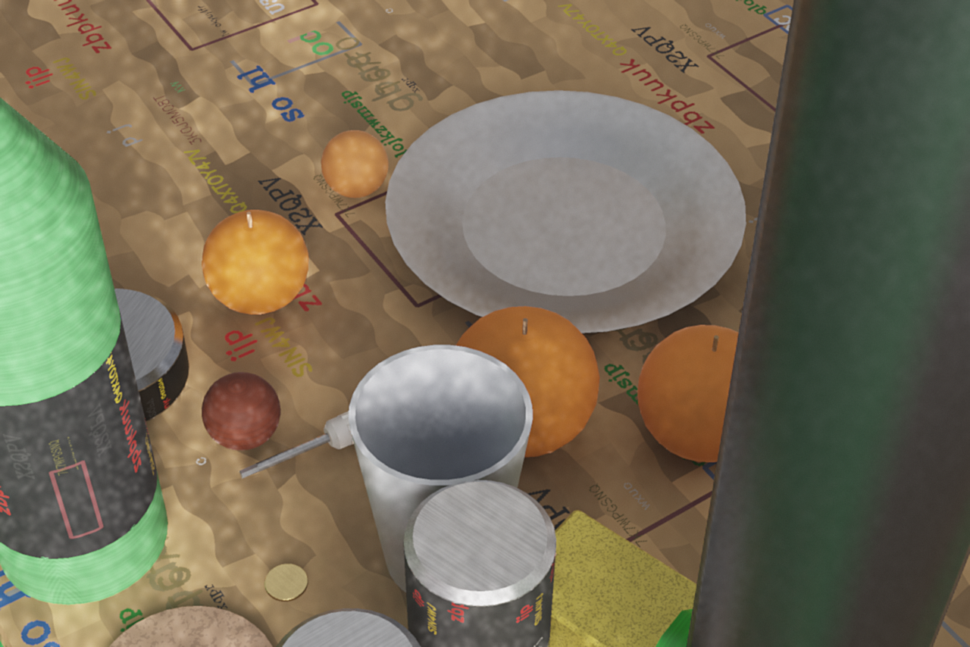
farther object (the surface at (170, 462) | the plate at (566, 209))	The plate at (566, 209)
farther target (the sponge at (611, 589), the surface at (477, 176))	The surface at (477, 176)
Distance (the ball at (355, 164), the sponge at (611, 589))	34.6 cm
deeper of the surface at (545, 507) and the ball at (355, 164)	The ball at (355, 164)
Euclidean the cup at (434, 432)–the plate at (566, 209)	24.9 cm
depth reading for the cup at (434, 432)	79.3 cm
estimated depth of the surface at (807, 243)	34.4 cm
closer one (the surface at (810, 501), the surface at (447, 275))	The surface at (810, 501)
